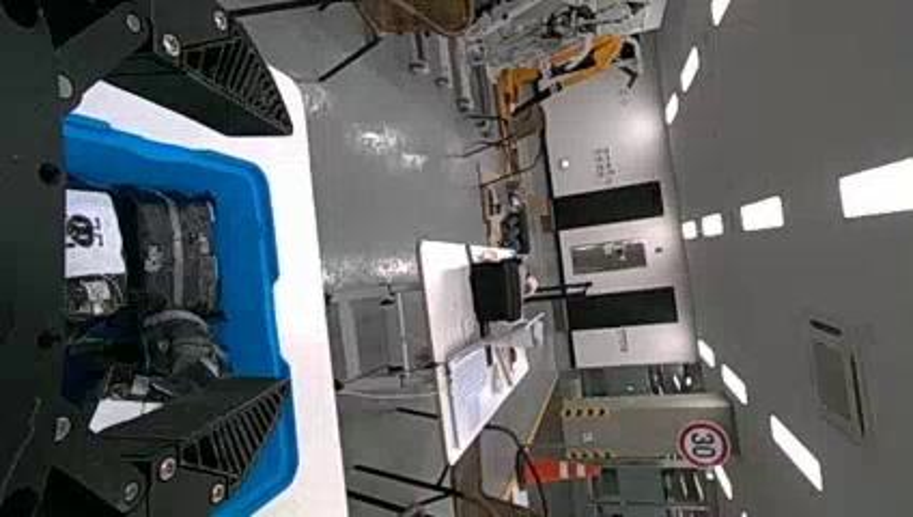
Is the round sign more than 30 centimeters in width?
=> yes
